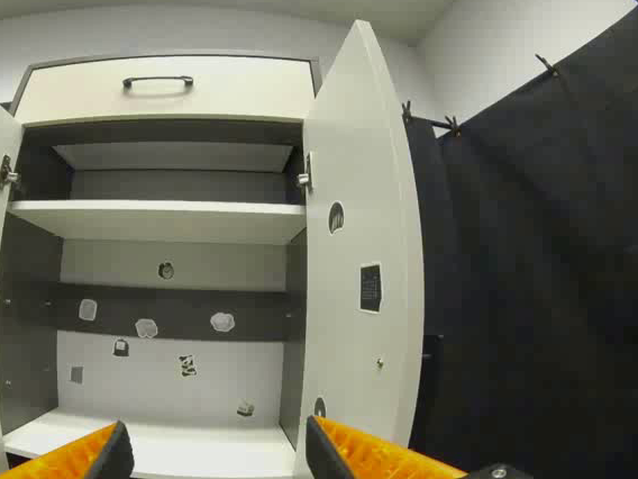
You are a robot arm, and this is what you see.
Which object has the greater depth, the drawer seen at (165, 89) or the spot at (173, 326)? Reply in plain English.
Answer: Of the drawer seen at (165, 89) and the spot at (173, 326), the camera is farther from the spot at (173, 326).
What's the camera's distance to the spot at (96, 372)? Use centimetres. Roughly is fine. Reply in plain English.
Answer: The spot at (96, 372) appears at a camera distance of 61 centimeters.
which is deeper the bottom shelf seen at (165, 454) or the spot at (33, 45)
Reply in plain English.
Answer: Between the spot at (33, 45) and the bottom shelf seen at (165, 454), the one that lies farther from the camera is the spot at (33, 45).
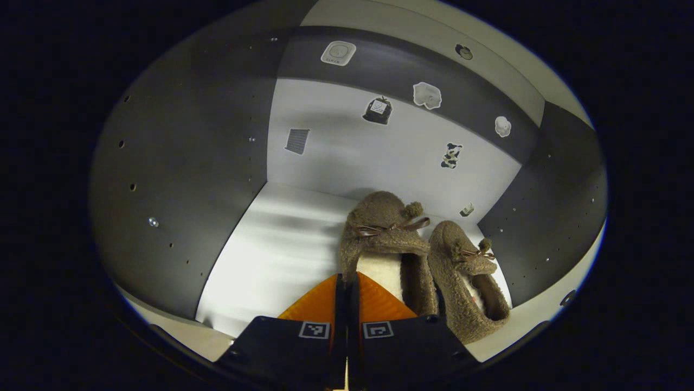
Which object has the greater depth, the white cabinet shelf seen at (271, 255) or the spot at (396, 189)? Reply in plain English.
Answer: Of the white cabinet shelf seen at (271, 255) and the spot at (396, 189), the camera is farther from the spot at (396, 189).
What's the camera's distance to the spot at (446, 126)? Use centimetres. Roughly is fine. Reply in plain English.
Answer: The spot at (446, 126) appears at a camera distance of 22 centimeters.
which is deeper the spot at (422, 127) or the spot at (425, 99)
Reply in plain English.
Answer: Between the spot at (425, 99) and the spot at (422, 127), the one that lies farther from the camera is the spot at (422, 127).
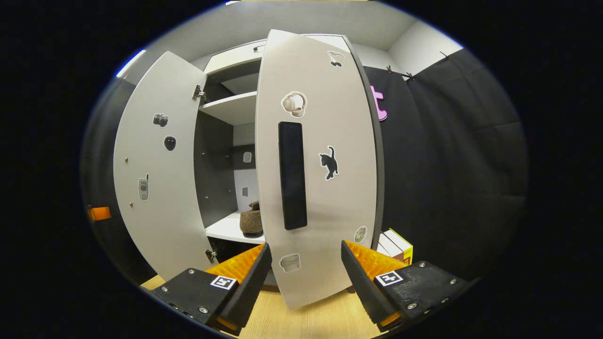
Which object has the greater depth, the spot at (186, 149) or the spot at (224, 88)? Reply in plain English.
Answer: Of the spot at (186, 149) and the spot at (224, 88), the camera is farther from the spot at (224, 88).
What's the camera's distance to the spot at (400, 243)? Use centimetres. Roughly is fine. Reply in plain English.
Answer: The spot at (400, 243) appears at a camera distance of 36 centimeters.
which is deeper the spot at (218, 170) or the spot at (396, 89)
Reply in plain English.
Answer: Between the spot at (396, 89) and the spot at (218, 170), the one that lies farther from the camera is the spot at (396, 89).
